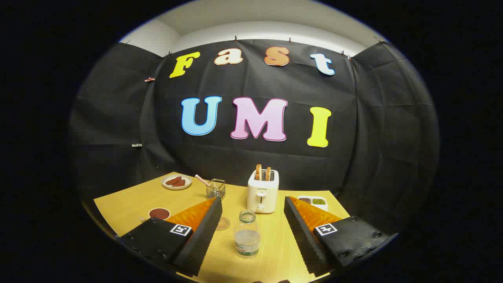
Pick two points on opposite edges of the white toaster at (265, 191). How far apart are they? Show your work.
True size ≈ 11.2 cm
Endpoints: (247, 190), (277, 192)
Apparent size = √((277 - 247)² + (192 - 190)²) = 30 px
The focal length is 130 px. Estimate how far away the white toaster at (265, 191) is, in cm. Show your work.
Depth = focal length × true size / apparent size = 130 × 11.2 / 30 = 48.5 cm
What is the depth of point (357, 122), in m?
0.726
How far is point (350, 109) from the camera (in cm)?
72.6
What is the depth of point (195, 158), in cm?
86.0
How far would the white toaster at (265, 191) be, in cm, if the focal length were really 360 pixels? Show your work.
Depth = focal length × true size / apparent size = 360 × 11.2 / 30 = 134.4 cm
